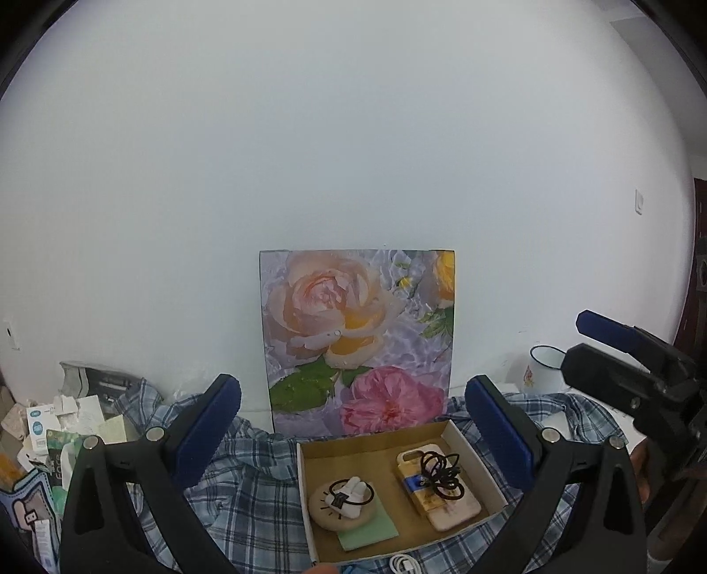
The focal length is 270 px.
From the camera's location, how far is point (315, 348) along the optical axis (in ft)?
1.25

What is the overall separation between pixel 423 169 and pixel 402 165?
0.116 feet

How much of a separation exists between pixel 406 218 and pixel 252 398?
398 mm

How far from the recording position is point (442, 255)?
15.70 inches

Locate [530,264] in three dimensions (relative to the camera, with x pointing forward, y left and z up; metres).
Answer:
(0.473, -0.365, 0.069)

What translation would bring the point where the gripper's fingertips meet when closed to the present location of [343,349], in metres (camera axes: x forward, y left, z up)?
(0.257, 0.013, -0.040)

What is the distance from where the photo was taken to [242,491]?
25.6cm

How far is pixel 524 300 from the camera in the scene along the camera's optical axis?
1.628ft

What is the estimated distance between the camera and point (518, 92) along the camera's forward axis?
14.17 inches

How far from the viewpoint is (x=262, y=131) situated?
1.046 feet

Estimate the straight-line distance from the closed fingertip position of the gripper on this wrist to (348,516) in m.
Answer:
0.23

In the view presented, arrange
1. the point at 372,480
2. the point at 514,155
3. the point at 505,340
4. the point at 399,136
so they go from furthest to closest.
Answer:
the point at 505,340 > the point at 514,155 > the point at 399,136 > the point at 372,480

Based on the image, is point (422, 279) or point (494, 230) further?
point (494, 230)

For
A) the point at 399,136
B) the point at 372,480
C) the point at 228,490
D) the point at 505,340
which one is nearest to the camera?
the point at 228,490

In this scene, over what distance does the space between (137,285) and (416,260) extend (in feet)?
1.46

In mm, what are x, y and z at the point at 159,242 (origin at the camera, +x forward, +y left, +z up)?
(330, 293, 84)

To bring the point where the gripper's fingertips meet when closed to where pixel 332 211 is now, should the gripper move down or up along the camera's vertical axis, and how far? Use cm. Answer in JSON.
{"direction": "up", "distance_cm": 15.7}

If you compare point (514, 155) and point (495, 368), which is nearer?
point (514, 155)

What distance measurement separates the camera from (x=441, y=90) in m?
0.34

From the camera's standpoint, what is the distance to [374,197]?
378 mm

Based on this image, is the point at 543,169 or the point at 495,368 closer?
the point at 543,169

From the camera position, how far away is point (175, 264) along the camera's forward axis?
345 mm

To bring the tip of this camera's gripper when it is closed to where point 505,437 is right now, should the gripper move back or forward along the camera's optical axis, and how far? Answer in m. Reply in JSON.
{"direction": "back", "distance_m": 0.057}

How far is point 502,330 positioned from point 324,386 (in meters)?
0.38

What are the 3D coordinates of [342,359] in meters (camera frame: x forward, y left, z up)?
(0.389, 0.015, -0.090)

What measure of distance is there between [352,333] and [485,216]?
30.5cm

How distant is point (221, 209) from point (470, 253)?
40.5 cm
